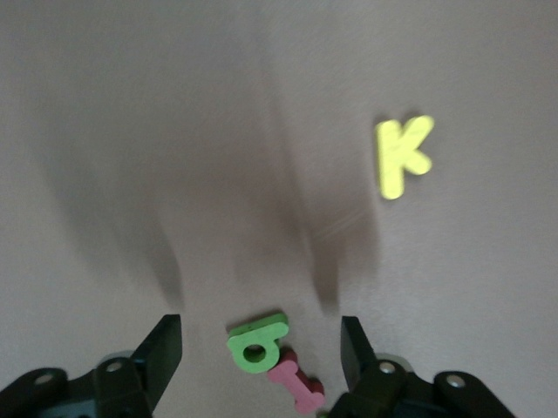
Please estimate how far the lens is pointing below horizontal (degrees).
77 deg

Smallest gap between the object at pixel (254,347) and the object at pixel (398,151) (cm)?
7.4 cm

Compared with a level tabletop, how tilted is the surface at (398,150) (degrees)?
3 deg

